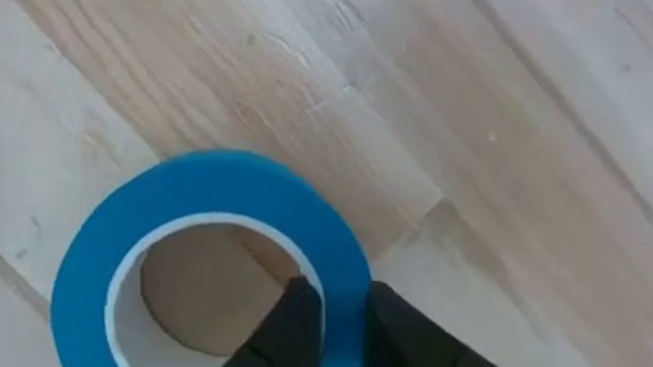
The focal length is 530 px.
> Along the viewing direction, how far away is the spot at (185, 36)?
Around 12.1 centimeters
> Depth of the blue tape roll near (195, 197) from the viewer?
Around 10.2 centimeters
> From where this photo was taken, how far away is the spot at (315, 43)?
Around 12.4 centimeters
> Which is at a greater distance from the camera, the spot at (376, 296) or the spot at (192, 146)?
The spot at (192, 146)
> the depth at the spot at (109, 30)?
Around 11.9 centimeters
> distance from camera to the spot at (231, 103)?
Around 12.3 centimeters
